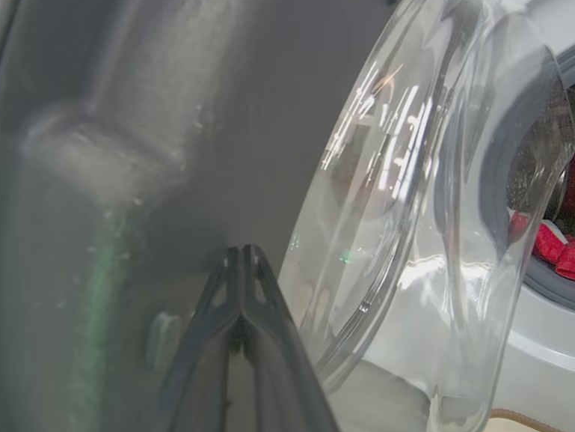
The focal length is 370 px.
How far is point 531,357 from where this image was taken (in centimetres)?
50.2

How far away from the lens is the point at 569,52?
35.9 cm

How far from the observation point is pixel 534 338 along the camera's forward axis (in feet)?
1.664

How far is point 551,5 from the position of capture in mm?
345

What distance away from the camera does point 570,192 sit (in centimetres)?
68.6

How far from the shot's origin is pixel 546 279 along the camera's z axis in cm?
47.4

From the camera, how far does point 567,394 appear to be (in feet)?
1.642

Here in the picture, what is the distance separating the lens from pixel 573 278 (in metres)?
0.492

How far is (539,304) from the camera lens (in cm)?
49.0
